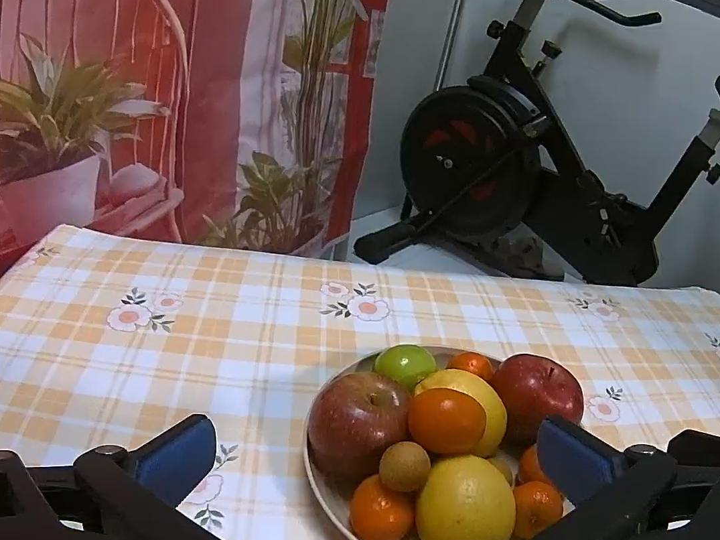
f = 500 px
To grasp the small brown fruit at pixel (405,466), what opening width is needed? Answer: 2.6 centimetres
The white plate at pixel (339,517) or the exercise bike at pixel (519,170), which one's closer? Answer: The white plate
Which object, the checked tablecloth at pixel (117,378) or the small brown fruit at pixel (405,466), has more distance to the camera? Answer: The checked tablecloth
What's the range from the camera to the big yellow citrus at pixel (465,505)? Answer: 23.6 centimetres
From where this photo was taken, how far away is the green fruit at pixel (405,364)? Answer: 32.7 centimetres
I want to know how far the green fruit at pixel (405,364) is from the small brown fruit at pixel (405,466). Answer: 9.0 centimetres
